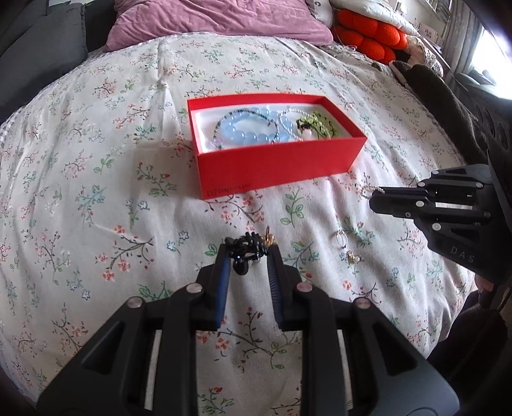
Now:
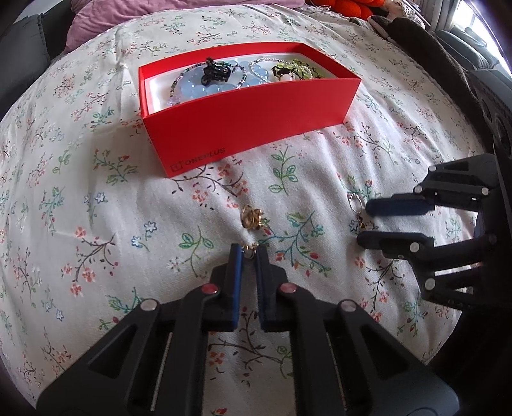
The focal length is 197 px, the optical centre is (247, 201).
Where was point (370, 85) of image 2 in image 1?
[380, 134]
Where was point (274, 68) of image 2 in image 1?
[298, 121]
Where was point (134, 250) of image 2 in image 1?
[168, 252]
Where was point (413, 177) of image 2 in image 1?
[402, 222]
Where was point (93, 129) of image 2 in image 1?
[136, 142]
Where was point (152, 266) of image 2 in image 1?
[182, 266]
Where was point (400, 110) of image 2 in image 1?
[402, 161]
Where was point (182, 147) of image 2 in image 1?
[220, 179]
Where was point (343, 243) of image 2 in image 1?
[333, 268]
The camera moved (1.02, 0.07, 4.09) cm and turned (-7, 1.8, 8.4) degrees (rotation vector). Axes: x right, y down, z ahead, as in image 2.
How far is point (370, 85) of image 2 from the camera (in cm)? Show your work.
Match in image 1: (380, 134)
Lens distortion: too large to triangulate
Estimated depth ≈ 23.4 cm
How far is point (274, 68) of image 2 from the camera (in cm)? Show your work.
Match in image 1: (298, 121)
Lens distortion: too large to triangulate
Estimated depth ≈ 14.6 cm
